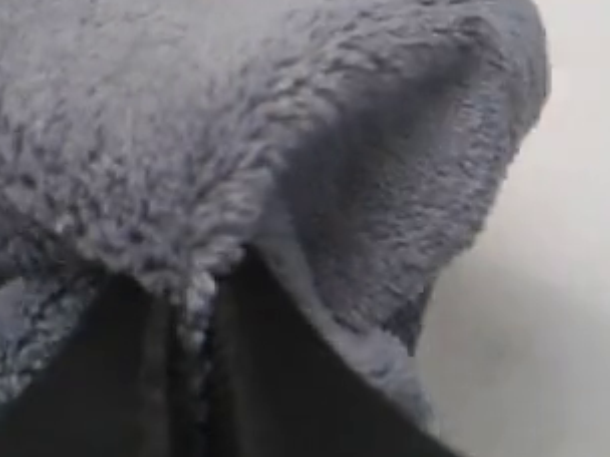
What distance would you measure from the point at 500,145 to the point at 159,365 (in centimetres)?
6.6

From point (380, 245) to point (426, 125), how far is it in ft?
0.059

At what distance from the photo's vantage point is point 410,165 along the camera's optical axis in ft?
0.438

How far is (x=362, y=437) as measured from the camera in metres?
0.076

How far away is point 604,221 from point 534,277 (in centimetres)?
2.2

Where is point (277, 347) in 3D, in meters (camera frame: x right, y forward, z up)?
(-0.003, 0.091, -0.010)

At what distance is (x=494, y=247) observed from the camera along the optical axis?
24.5 centimetres

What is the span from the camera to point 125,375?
8.4 cm

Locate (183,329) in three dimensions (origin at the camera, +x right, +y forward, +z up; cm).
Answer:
(-1.3, 10.5, -1.1)

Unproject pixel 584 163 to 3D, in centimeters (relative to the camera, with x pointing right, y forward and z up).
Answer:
(6.7, 25.1, 1.6)

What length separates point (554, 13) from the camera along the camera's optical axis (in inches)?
10.10

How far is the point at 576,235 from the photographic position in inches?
9.74

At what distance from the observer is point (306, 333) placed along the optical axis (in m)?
0.094

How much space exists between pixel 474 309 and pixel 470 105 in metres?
0.118

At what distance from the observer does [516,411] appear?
0.240 meters

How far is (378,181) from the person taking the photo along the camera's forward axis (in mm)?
134
